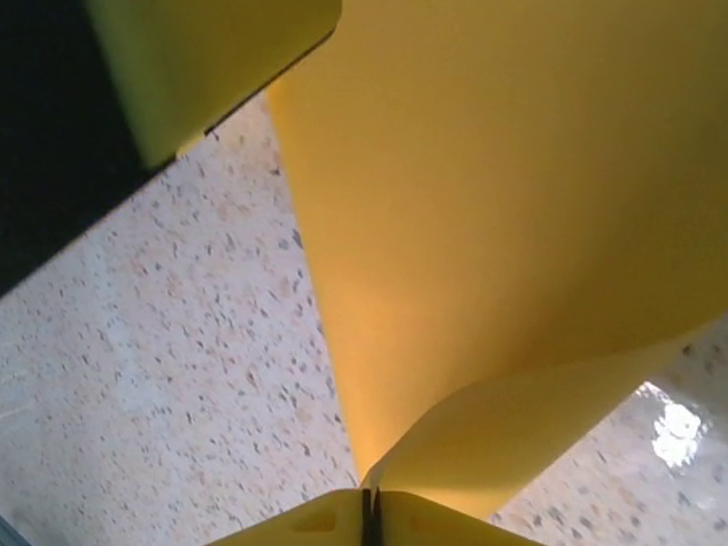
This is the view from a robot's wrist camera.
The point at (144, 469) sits 25 centimetres from the camera.
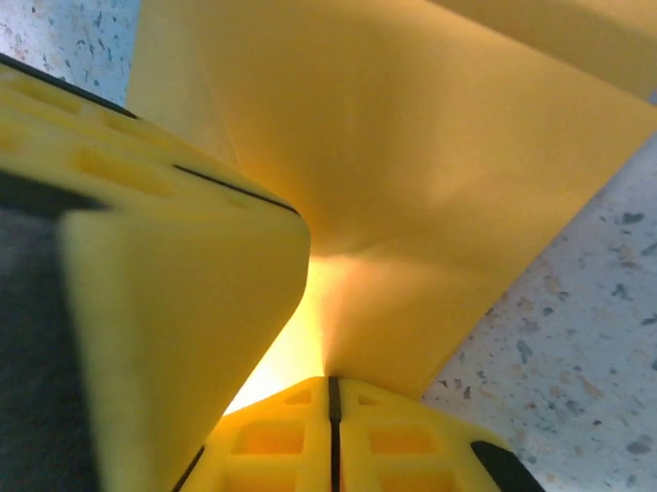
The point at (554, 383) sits 7 centimetres from the camera.
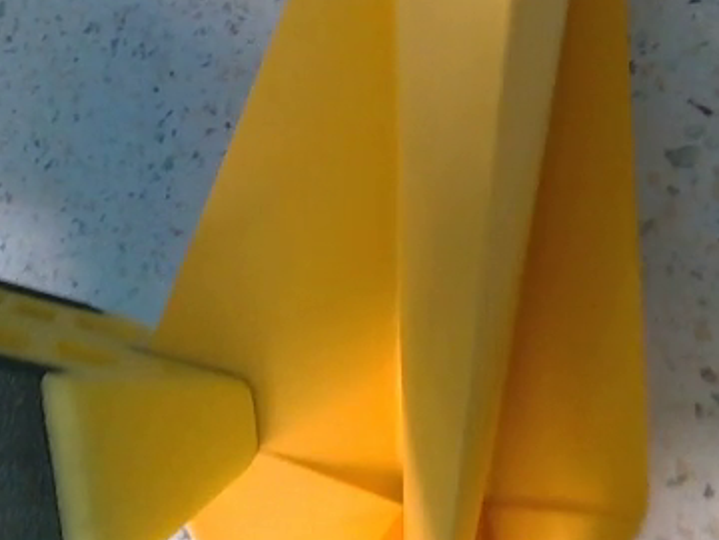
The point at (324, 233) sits 13 centimetres from the camera.
